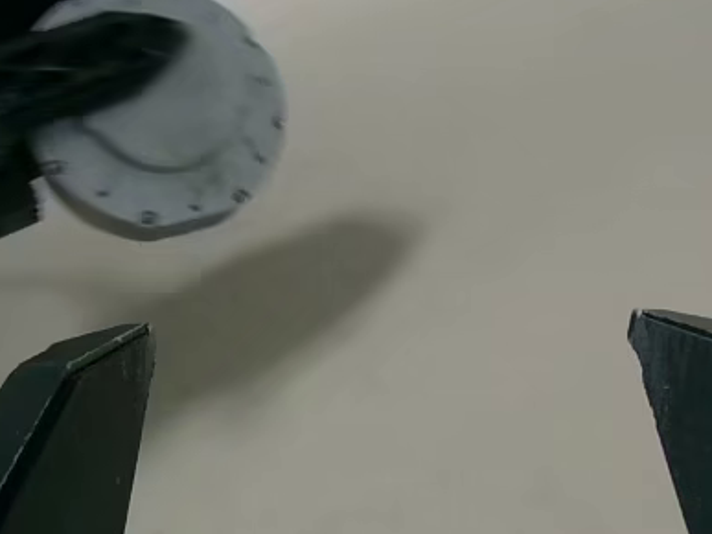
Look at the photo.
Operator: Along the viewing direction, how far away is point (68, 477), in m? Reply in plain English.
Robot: The camera sees point (68, 477) at a depth of 0.071m.
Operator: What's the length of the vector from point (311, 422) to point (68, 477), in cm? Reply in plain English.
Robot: The segment joining point (311, 422) and point (68, 477) has a length of 16.6cm.
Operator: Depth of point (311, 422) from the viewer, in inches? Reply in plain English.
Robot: Along the camera's viewing axis, point (311, 422) is 9.2in out.
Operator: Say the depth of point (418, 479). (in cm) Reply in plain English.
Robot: The z-distance from the camera to point (418, 479) is 21.2cm.
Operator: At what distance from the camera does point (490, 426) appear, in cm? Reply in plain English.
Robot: The camera is separated from point (490, 426) by 22.2cm.
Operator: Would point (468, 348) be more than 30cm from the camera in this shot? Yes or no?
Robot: no
